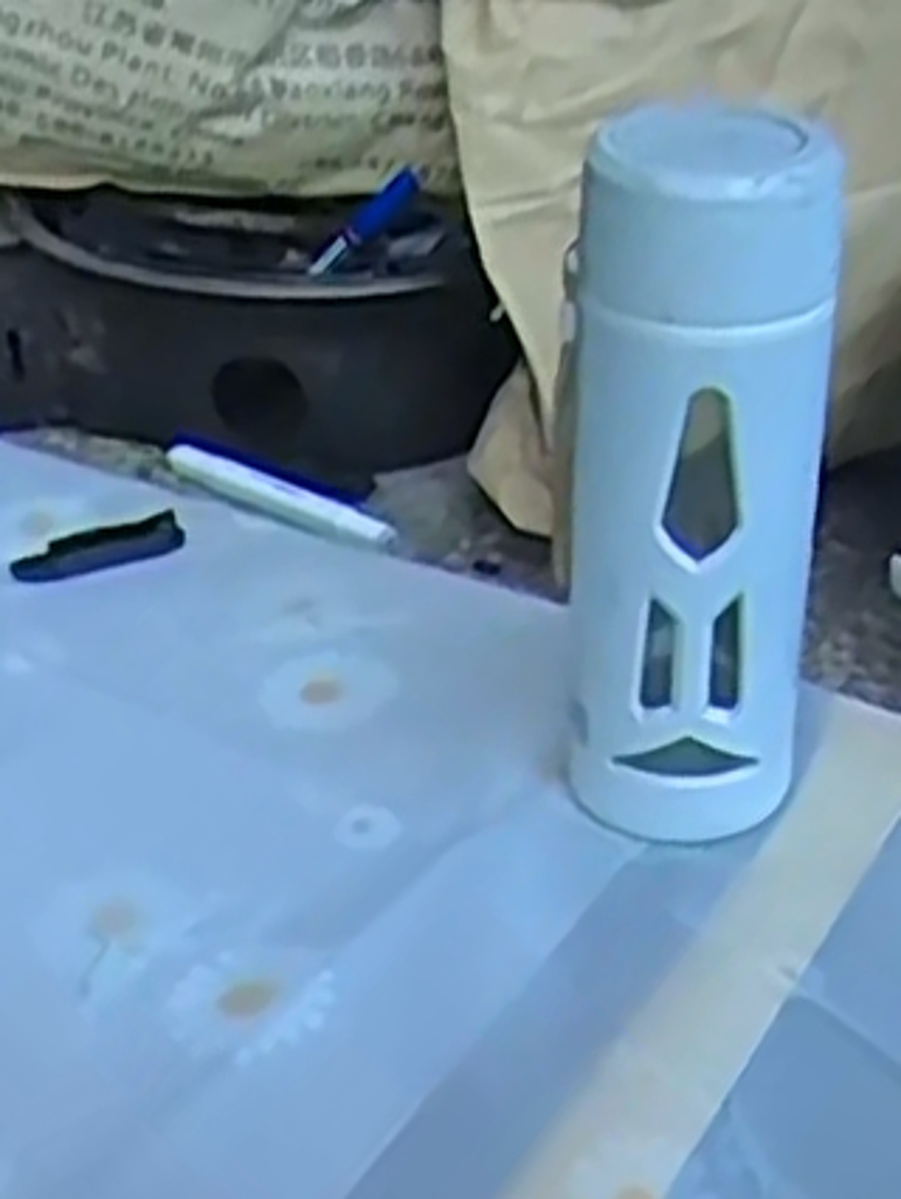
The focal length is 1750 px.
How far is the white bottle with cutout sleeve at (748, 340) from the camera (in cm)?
50.4
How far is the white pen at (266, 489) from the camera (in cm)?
91.3
